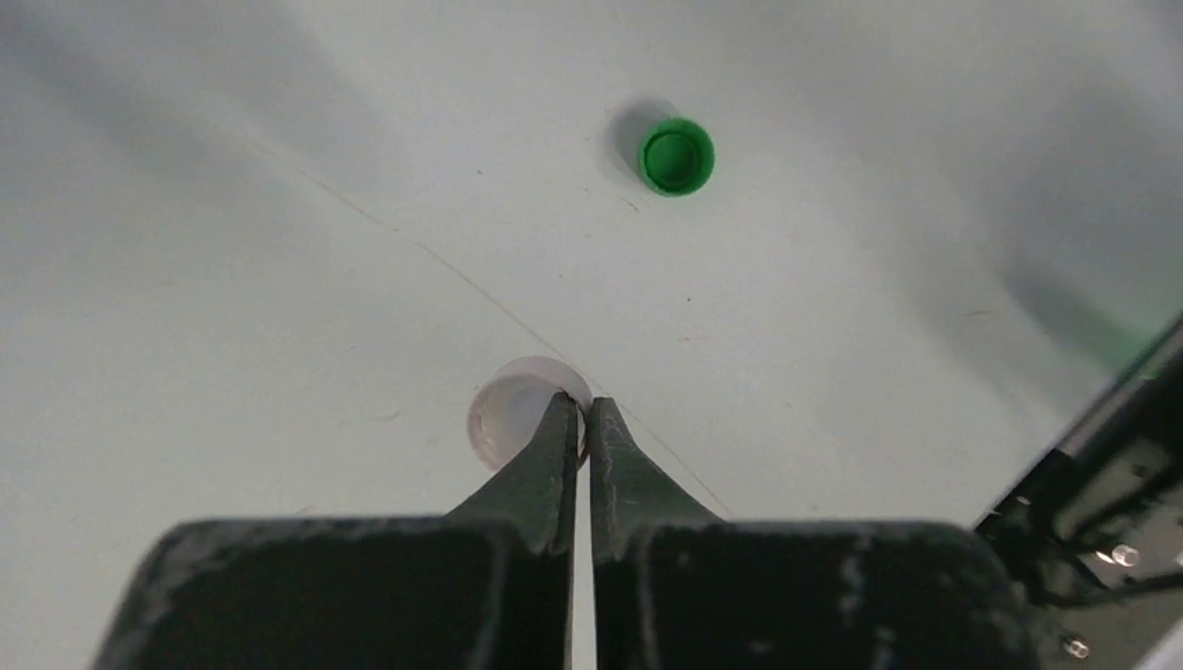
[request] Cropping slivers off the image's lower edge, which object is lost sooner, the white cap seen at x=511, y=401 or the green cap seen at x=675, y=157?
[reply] the white cap
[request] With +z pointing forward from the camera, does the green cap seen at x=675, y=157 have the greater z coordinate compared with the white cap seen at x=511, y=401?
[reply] yes
